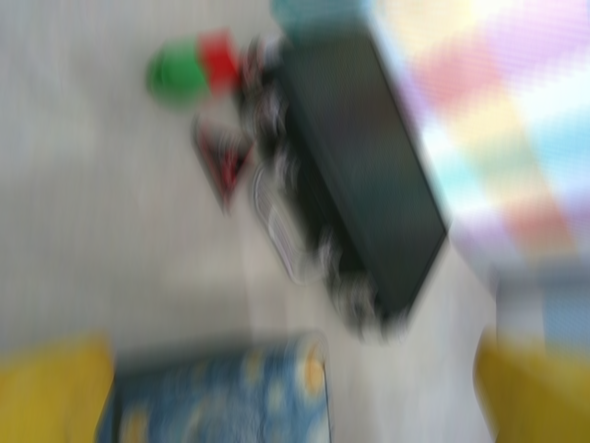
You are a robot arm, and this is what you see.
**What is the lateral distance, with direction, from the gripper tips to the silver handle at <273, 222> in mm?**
left 14 millimeters

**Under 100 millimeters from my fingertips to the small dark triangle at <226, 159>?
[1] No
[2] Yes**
1

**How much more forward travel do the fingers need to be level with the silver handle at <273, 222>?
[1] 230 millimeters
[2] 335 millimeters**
1

